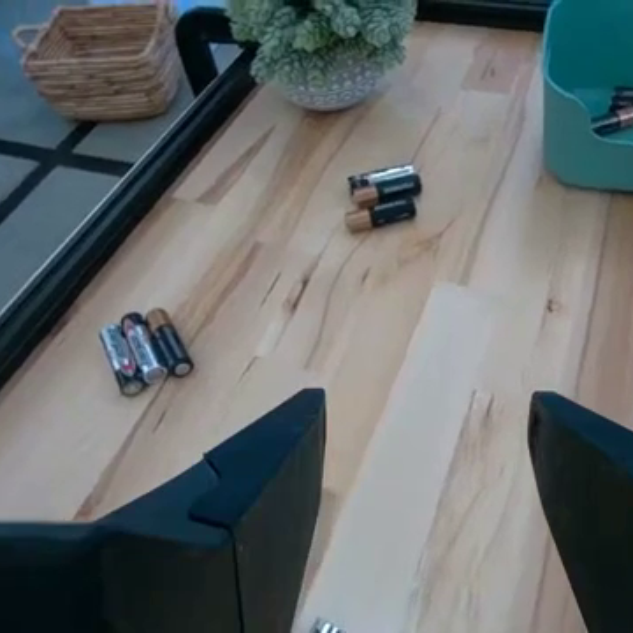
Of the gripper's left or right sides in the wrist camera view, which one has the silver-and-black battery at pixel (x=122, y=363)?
left
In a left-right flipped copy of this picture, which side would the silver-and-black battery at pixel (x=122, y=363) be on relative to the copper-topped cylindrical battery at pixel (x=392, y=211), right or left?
right
